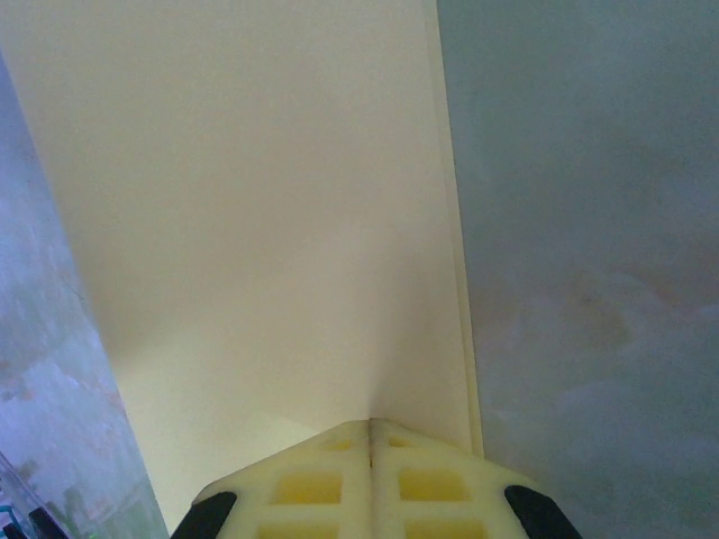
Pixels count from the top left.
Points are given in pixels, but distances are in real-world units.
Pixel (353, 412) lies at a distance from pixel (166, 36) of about 9.3 cm.
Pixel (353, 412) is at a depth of 9.6 cm.
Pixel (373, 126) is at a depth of 7.2 cm.
